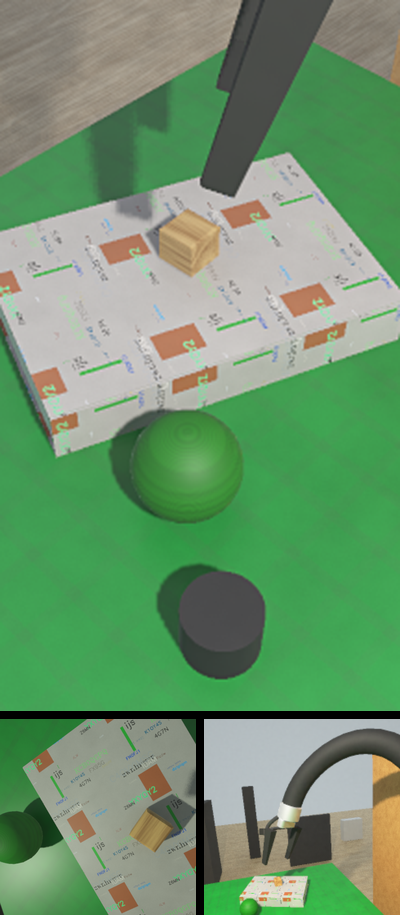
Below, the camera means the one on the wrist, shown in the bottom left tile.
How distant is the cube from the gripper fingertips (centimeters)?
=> Roughly 8.0 centimeters.
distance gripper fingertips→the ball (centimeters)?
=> approx 14.0 centimeters
